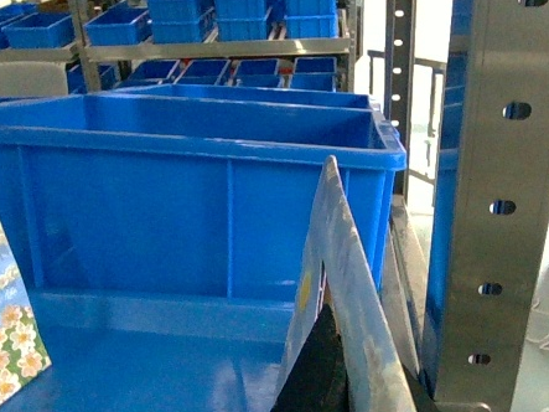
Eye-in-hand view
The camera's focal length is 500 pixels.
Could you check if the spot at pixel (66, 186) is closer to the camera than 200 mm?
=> no
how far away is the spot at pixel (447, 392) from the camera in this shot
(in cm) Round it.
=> 30 cm
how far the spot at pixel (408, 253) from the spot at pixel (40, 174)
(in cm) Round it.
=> 40 cm
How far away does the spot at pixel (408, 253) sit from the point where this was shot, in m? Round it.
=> 0.59 m
